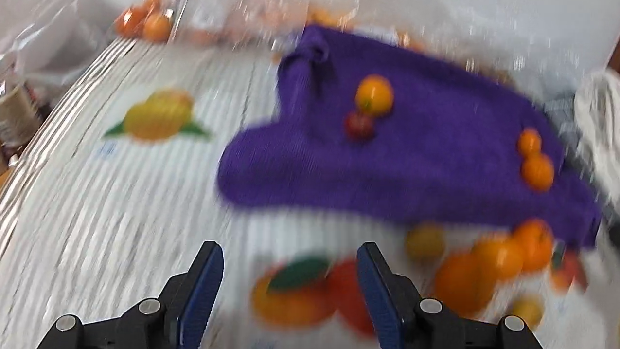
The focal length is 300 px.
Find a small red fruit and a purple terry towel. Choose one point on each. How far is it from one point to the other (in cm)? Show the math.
Small red fruit: pixel (358, 125), depth ≈ 21.5 cm
Purple terry towel: pixel (441, 160), depth ≈ 23.2 cm
Difference across the image ≈ 8.3 cm
Depth difference = 23.2 - 21.5 = 1.7 cm
Total distance = √(difference across the image² + depth difference²) = √(8.3² + 1.7²) = 8.5 cm
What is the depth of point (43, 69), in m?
0.290
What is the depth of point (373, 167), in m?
0.166
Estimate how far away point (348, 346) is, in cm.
13.2
